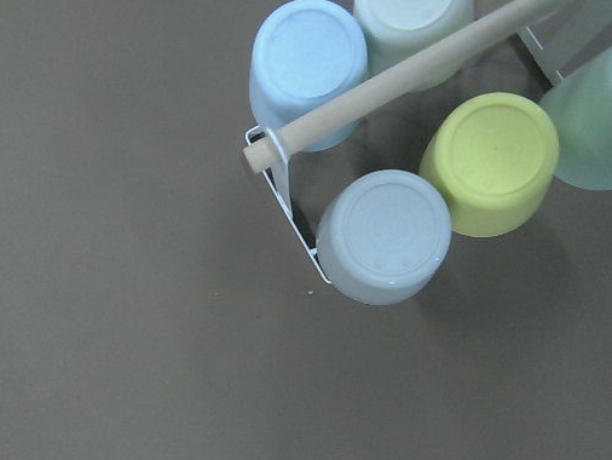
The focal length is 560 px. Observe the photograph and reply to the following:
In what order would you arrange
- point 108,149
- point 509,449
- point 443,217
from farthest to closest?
1. point 108,149
2. point 509,449
3. point 443,217

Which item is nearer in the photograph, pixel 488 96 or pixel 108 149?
pixel 488 96

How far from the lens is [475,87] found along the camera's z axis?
44.2cm

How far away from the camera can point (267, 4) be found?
0.453 m

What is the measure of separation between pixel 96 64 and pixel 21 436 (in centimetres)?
29.2

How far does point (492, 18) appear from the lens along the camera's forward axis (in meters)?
0.264

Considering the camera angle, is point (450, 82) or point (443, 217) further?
point (450, 82)

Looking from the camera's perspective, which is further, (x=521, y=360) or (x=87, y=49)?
(x=87, y=49)

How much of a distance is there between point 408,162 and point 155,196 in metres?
0.196

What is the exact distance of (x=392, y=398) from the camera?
0.409 meters

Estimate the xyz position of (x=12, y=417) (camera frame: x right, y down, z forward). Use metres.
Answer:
(-0.219, 0.140, 0.411)

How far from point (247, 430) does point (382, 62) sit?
0.887 ft

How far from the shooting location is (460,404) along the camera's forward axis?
1.338 feet

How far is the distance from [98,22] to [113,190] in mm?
141

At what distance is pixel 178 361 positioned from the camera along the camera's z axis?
1.361 feet

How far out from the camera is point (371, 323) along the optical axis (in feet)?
1.368

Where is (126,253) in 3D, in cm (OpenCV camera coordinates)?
(-13.8, 1.8, 42.7)

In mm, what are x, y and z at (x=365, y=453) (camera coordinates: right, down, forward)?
(43, 160, 404)

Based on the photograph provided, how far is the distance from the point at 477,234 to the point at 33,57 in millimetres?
372

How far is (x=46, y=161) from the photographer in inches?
17.24

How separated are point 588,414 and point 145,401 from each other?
320 millimetres

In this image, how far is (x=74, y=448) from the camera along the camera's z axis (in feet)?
1.334

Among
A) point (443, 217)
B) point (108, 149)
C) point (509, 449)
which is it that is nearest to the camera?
point (443, 217)
